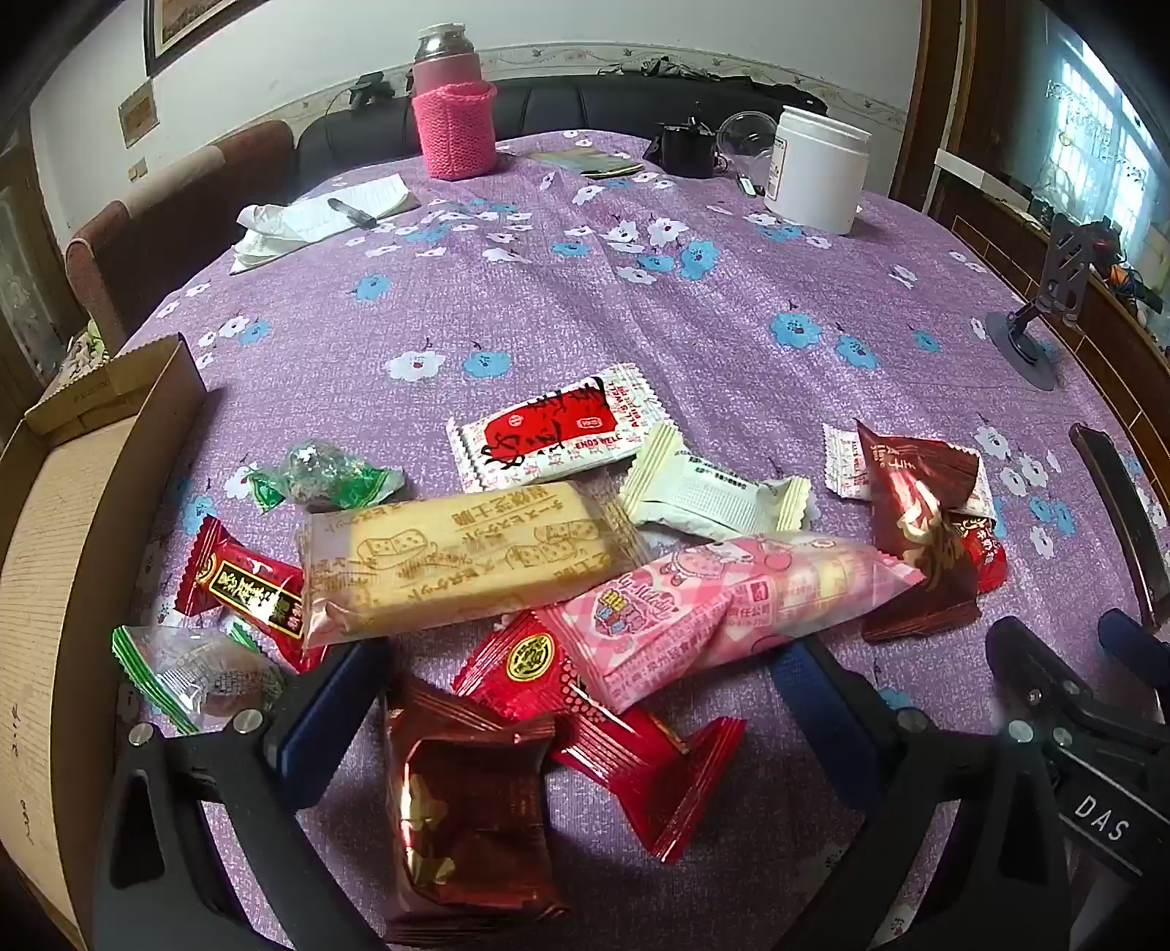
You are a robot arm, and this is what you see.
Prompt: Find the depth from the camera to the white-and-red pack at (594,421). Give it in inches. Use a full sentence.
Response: The distance from the camera to the white-and-red pack at (594,421) is 5.7 in.

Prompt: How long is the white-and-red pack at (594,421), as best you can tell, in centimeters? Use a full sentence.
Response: From one end to the other, the white-and-red pack at (594,421) is roughly 7.2 cm.

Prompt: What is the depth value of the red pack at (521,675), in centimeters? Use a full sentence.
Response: The camera is separated from the red pack at (521,675) by 9.8 cm.

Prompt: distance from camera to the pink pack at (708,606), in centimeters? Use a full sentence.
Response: The z-distance from the camera to the pink pack at (708,606) is 9.0 cm.

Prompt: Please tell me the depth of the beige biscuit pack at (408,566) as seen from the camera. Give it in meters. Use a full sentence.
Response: The estimated depth of the beige biscuit pack at (408,566) from the camera is 0.100 m.

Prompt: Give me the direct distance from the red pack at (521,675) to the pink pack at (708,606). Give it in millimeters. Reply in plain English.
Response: Straight-line distance, the red pack at (521,675) to the pink pack at (708,606): 45 mm.

